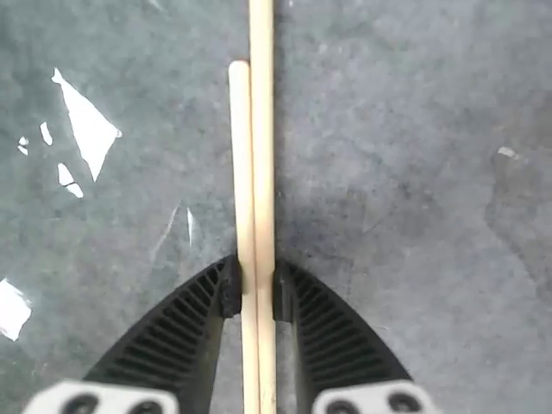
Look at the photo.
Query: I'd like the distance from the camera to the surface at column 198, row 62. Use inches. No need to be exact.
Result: That's 4 inches.
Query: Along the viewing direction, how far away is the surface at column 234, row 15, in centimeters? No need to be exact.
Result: It's 9 centimeters away.
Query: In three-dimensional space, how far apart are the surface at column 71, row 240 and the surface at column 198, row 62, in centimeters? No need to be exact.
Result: I get 6 centimeters.
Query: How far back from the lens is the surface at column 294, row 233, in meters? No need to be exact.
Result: 0.11 meters, roughly.
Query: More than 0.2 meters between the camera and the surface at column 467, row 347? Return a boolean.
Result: False
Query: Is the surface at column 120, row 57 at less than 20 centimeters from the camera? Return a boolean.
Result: True
